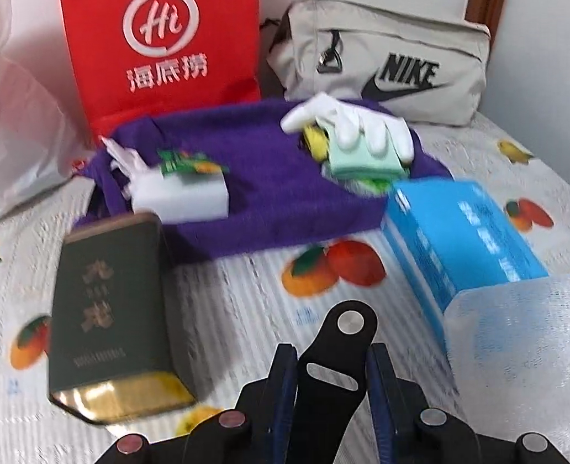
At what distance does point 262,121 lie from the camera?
1.348 feet

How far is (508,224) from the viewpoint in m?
0.22

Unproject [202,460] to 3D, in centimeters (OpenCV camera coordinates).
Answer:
(-2.0, 4.9, 6.1)

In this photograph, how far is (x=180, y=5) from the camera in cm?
30.2

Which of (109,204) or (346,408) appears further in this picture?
(109,204)

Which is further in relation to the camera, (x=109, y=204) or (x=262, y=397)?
(x=109, y=204)

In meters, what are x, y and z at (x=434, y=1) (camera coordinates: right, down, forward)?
(0.274, -0.473, 0.517)

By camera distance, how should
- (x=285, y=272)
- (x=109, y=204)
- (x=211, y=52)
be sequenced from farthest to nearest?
(x=211, y=52), (x=109, y=204), (x=285, y=272)

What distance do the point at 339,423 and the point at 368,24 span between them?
45.9 cm

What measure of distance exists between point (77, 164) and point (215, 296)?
28.2 centimetres

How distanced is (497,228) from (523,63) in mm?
552

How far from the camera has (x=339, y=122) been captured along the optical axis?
0.32 m

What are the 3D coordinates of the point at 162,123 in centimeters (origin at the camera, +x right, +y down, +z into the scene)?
(-15.1, -13.3, 38.2)

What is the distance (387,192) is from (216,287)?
169mm

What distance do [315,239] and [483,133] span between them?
0.39 meters

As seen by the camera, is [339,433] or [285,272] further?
[285,272]

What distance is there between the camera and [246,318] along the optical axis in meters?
0.23

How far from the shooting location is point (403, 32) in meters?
0.40

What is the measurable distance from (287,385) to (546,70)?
715 mm

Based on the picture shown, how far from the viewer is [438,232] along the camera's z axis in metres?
0.22

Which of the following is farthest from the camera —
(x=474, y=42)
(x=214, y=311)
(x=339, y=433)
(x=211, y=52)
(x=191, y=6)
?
(x=474, y=42)

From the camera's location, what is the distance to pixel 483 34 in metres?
0.42

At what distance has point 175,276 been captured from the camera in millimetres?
254
